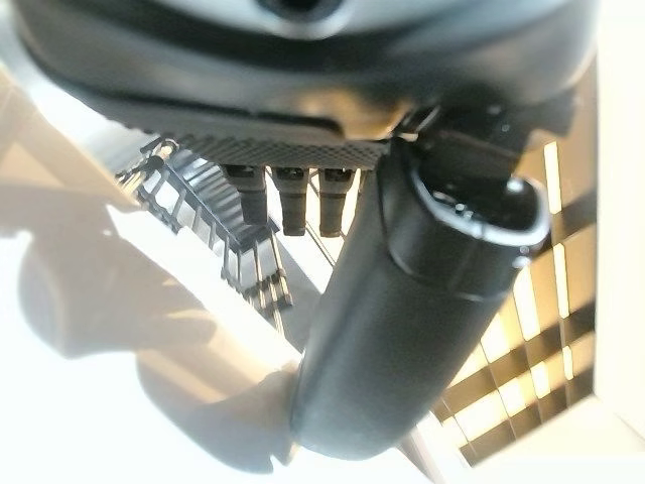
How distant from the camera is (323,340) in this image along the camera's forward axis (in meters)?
0.077

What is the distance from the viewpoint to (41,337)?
8.7 centimetres

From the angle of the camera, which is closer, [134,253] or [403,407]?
[403,407]

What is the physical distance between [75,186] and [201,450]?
10.7cm

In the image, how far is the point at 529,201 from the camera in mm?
57

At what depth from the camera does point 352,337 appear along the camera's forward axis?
7.0cm

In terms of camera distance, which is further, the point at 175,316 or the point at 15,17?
the point at 175,316

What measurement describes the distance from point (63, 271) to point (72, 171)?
0.157 ft

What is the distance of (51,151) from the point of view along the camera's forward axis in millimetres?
122

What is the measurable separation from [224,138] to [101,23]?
0.088ft

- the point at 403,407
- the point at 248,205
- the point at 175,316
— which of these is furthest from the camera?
the point at 248,205

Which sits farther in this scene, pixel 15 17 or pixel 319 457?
pixel 319 457

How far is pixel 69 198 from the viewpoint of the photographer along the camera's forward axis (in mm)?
113

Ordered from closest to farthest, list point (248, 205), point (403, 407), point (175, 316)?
point (403, 407) < point (175, 316) < point (248, 205)

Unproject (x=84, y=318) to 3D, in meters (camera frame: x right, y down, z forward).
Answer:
(-0.078, 0.019, 0.095)

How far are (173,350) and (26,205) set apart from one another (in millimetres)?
70

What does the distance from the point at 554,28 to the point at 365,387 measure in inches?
3.02

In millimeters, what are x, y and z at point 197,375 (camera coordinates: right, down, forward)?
(-47, 40, 103)

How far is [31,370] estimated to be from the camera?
8.1 centimetres

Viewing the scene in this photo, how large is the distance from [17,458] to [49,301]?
1.64 inches

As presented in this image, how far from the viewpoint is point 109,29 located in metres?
0.040

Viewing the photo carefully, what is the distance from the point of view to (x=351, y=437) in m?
0.088

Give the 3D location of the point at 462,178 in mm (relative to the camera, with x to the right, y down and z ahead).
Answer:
(23, -14, 56)
